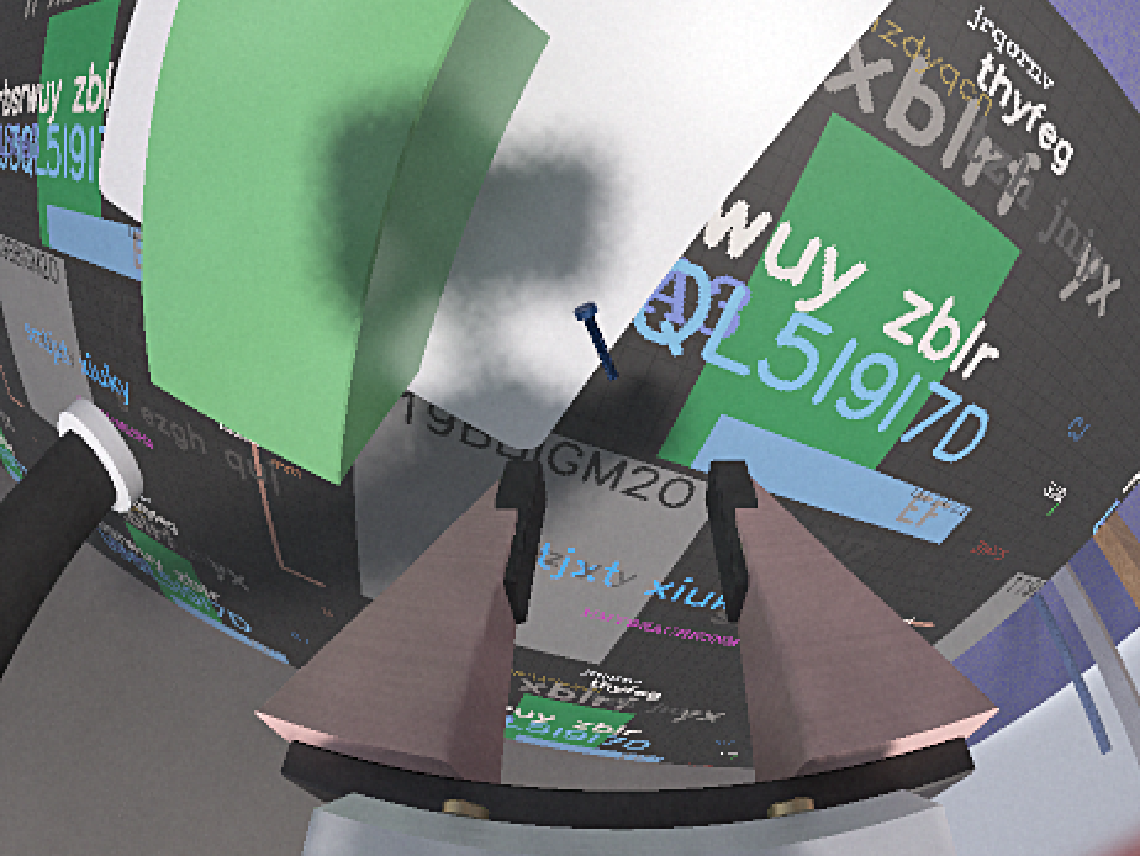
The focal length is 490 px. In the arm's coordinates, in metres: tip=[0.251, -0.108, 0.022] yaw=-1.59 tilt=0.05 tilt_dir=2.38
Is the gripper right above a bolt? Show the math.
Bolt: at (595, 339)
Going straight down, the gripper lands at: (633, 342)
Offset right in the image ≈ -0.011 m
Offset up in the image ≈ 0.004 m
Image right, in the arm's axes = (cos(yaw), sin(yaw)) = (cos(-1.59), sin(-1.59)) = (-0.019, -1.000)
Image up, in the arm's axes = (-sin(yaw), cos(yaw)) = (1.000, -0.019)
Move = offset right × image right + offset up × image up = -0.011 × (-0.019, -1.000) + 0.004 × (1.000, -0.019) = (0.004, 0.011) m
Goal = tip + move = (0.251, -0.108) + (0.004, 0.011) = (0.255, -0.097) m
Distance to move = √(0.004² + 0.011²) = 0.012 m
Lined up (within 0.02 m)? 0.012 < 0.02, so yes
